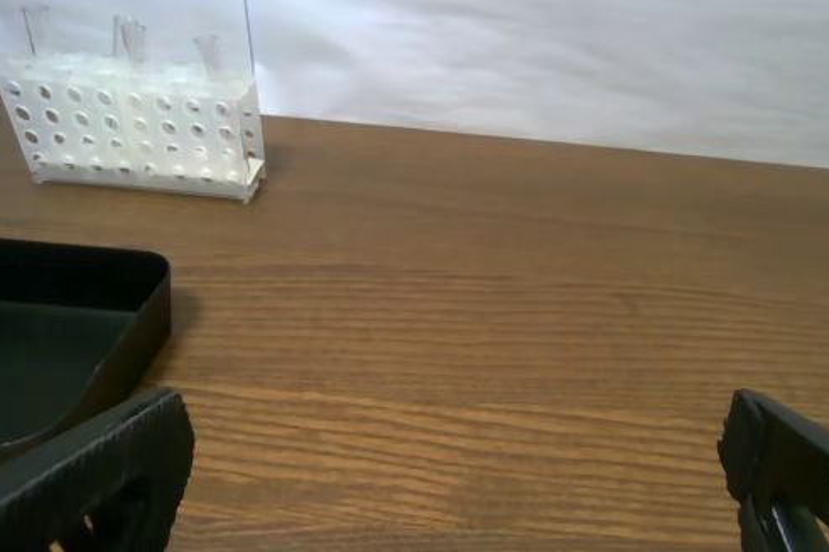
For the fingertips to be even with the black tray at column 43, row 314, the arm must advance 20 cm.
Compared with the fingertips, the black tray at column 43, row 314 sits off to the side by 25 cm left.
